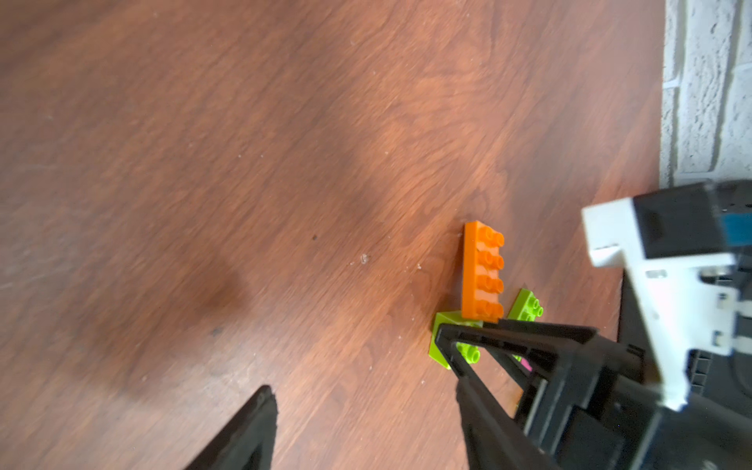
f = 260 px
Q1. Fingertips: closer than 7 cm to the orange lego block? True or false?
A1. false

